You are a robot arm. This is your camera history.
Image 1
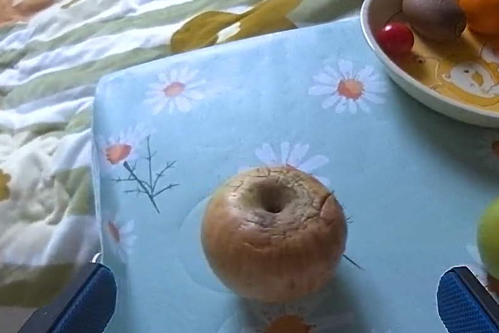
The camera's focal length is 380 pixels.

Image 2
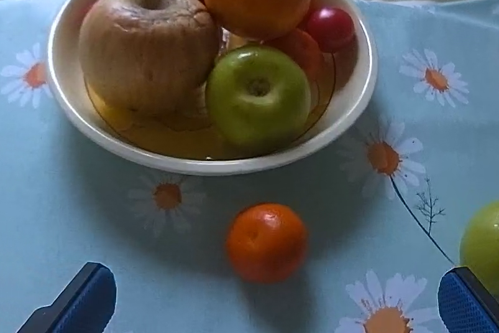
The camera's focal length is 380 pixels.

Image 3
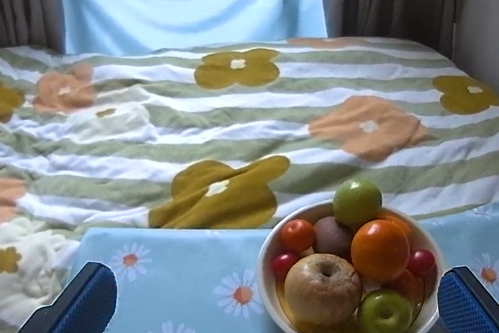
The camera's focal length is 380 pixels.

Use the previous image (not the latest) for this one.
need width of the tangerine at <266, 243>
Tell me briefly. Just about 3.5cm.
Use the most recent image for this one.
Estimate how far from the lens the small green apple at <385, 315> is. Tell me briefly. Close to 31.5cm.
